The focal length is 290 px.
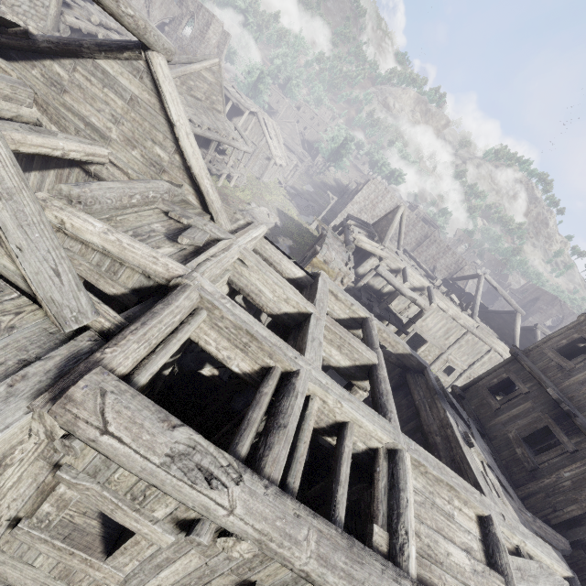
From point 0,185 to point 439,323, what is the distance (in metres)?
24.3

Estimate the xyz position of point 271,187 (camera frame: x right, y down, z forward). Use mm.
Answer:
(-2901, -14257, 39500)

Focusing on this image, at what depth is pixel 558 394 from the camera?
9.66 meters

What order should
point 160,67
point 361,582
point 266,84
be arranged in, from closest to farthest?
point 361,582 < point 160,67 < point 266,84

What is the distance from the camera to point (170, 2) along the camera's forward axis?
1353 inches

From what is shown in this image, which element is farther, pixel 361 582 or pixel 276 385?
pixel 276 385

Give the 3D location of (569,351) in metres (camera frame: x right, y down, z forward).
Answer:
(10.16, 2.14, 10.78)

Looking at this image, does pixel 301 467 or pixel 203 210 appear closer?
pixel 301 467

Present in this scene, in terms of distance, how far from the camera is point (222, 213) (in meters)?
7.32

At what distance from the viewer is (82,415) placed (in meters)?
2.54

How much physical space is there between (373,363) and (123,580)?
5.50 meters

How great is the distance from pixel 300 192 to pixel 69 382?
49885 millimetres

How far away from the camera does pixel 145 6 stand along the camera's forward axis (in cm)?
3297

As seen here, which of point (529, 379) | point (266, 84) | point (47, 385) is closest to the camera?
point (47, 385)

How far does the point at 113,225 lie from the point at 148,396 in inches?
170

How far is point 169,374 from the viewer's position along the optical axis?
7.82m

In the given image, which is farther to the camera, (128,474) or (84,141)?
(84,141)

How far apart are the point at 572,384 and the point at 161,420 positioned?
1265 cm

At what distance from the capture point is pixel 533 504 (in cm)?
829

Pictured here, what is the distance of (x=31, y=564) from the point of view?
3.55 meters

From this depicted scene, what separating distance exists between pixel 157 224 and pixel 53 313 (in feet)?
9.69

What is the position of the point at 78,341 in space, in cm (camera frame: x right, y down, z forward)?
(-235, 54, 321)

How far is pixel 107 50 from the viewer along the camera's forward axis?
6.64 meters
